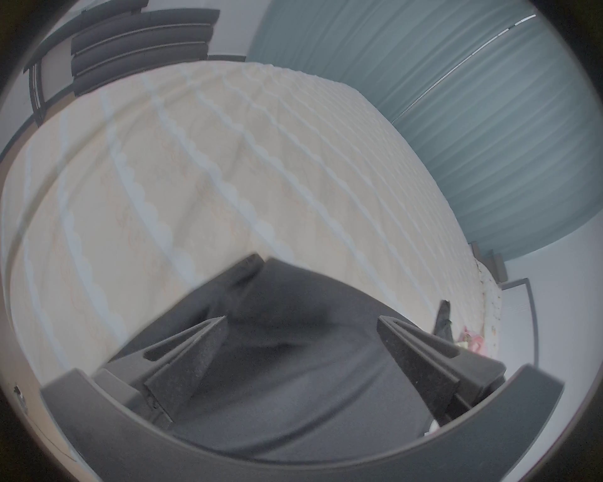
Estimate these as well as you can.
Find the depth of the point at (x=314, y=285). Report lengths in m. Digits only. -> 0.158
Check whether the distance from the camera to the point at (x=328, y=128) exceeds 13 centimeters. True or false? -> True.
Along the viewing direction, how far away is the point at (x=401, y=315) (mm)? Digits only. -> 214
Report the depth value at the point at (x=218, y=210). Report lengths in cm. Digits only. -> 14.2
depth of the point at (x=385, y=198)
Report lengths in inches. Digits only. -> 12.3
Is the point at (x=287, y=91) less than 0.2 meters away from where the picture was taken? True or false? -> False.
